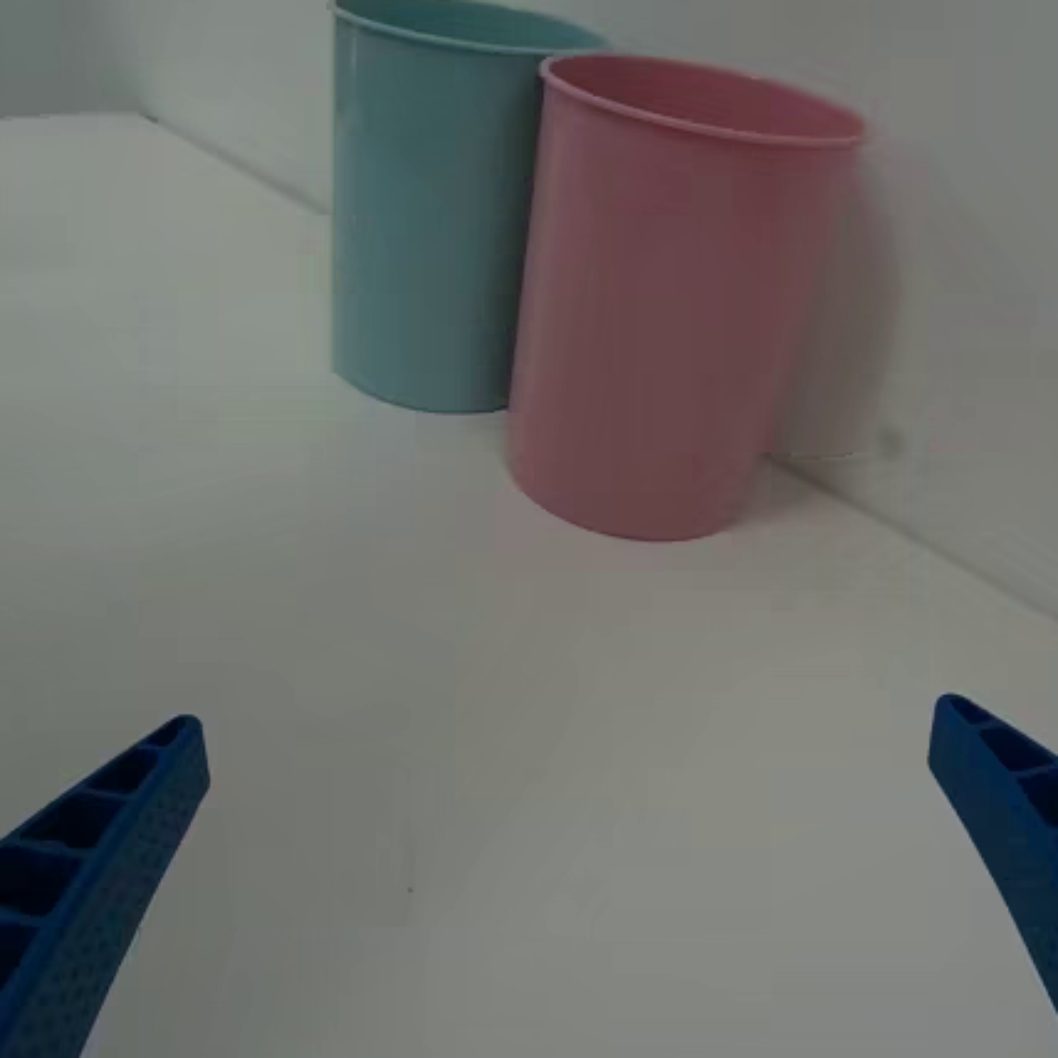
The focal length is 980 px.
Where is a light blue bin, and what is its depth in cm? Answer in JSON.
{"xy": [436, 132], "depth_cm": 51.7}
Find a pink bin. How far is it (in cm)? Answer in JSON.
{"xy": [673, 258], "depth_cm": 44.6}
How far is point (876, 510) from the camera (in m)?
0.588
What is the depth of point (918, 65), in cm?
49.5
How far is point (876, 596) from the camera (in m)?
0.519
